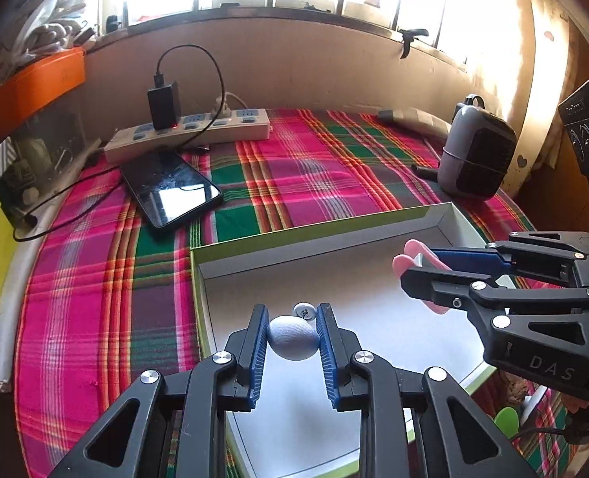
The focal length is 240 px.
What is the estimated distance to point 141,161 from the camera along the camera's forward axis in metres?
0.256

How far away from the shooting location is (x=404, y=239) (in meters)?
0.212

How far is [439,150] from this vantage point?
0.396 m

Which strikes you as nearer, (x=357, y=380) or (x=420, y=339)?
(x=357, y=380)

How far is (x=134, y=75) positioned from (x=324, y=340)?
514mm

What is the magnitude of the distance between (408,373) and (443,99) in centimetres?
71.9

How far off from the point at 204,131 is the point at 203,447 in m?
0.338

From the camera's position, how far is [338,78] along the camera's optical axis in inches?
17.01

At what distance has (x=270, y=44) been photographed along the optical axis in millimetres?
351

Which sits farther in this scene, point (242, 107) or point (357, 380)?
point (242, 107)

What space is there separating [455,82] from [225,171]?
0.670 meters

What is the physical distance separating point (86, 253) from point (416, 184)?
387 millimetres

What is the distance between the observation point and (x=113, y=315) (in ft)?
0.450

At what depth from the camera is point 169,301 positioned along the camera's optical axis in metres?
0.153

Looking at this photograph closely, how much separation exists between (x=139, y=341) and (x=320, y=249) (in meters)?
0.152

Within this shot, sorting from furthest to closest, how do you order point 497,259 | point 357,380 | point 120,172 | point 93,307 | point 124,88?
point 124,88 → point 120,172 → point 93,307 → point 497,259 → point 357,380

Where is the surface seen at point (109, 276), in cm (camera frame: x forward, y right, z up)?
(15.7, -15.4, -2.9)

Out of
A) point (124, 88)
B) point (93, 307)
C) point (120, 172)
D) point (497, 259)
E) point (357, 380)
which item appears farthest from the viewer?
point (124, 88)

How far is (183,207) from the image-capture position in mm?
205

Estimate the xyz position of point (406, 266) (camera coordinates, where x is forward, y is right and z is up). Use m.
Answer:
(0.127, 0.064, -0.015)

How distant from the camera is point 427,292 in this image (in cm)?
11.3

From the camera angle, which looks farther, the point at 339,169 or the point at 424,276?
the point at 339,169

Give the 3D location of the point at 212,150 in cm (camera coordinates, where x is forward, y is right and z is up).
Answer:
(29.4, -10.9, 11.9)
